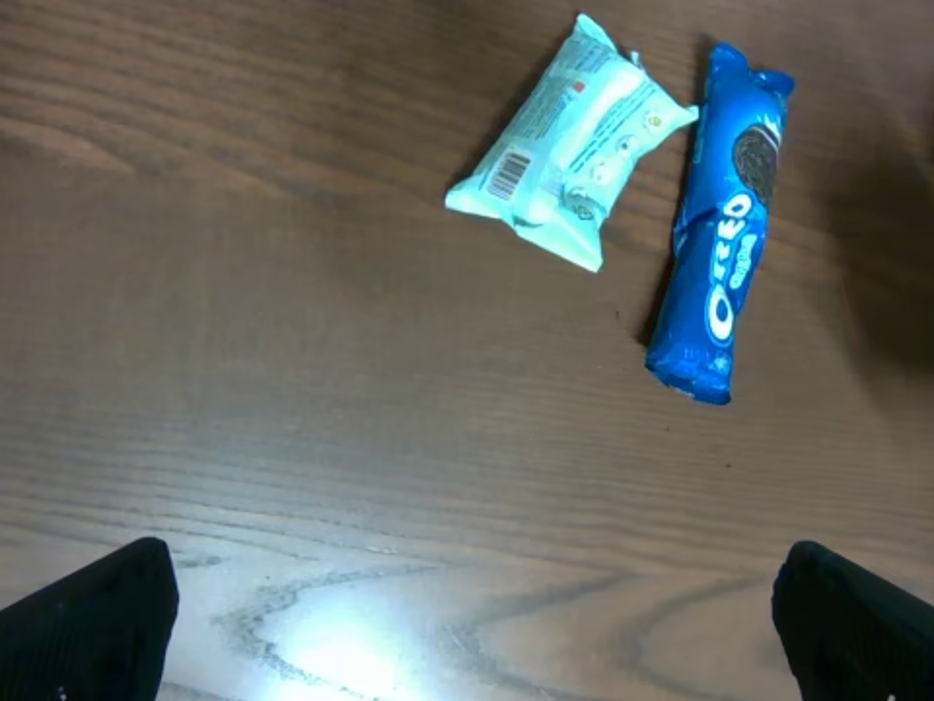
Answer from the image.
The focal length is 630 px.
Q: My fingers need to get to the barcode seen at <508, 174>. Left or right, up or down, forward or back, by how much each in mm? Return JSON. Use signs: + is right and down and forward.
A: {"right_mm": 18, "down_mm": -14, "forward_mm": 246}
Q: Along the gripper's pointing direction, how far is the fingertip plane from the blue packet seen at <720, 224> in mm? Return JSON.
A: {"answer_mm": 259}
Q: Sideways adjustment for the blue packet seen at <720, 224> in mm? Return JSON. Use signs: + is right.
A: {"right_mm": 132}
